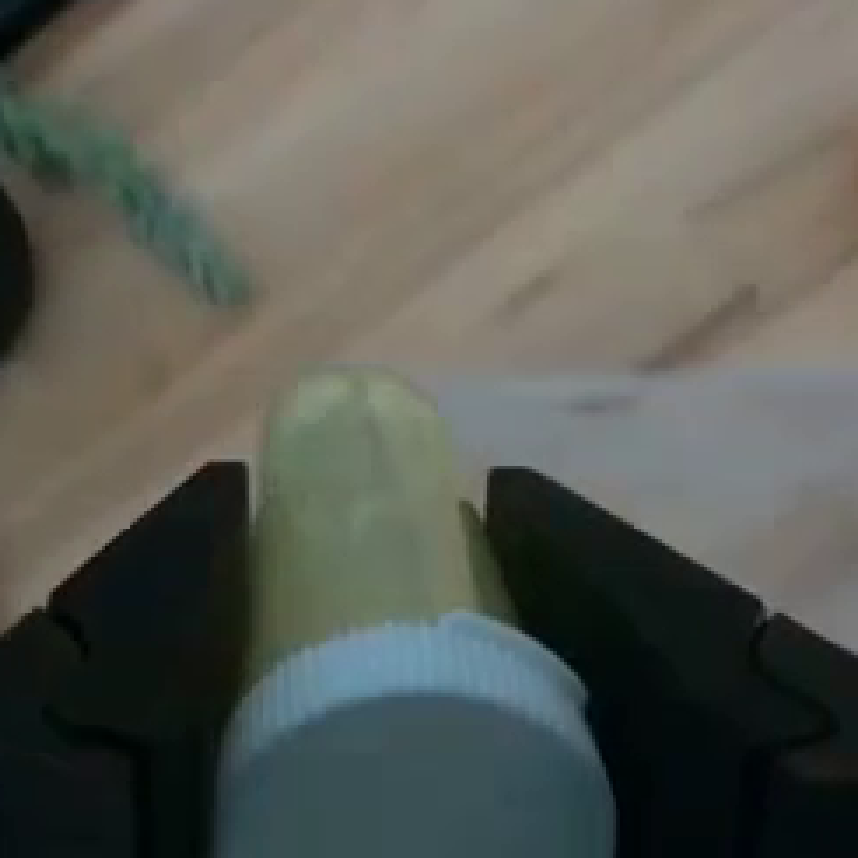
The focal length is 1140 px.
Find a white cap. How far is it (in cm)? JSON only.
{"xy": [414, 789], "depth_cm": 7.3}
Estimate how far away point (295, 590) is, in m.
0.086
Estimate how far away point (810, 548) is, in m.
0.304
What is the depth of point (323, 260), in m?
0.375
